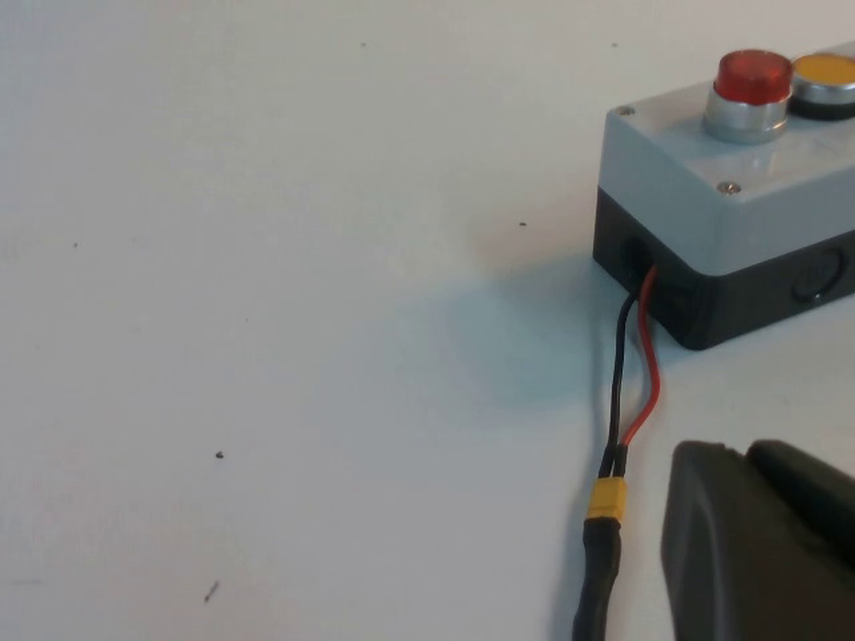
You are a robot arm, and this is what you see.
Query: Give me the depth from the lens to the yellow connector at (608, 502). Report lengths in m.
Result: 0.243m.
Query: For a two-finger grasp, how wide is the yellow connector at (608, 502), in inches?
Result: Looks like 0.4in.
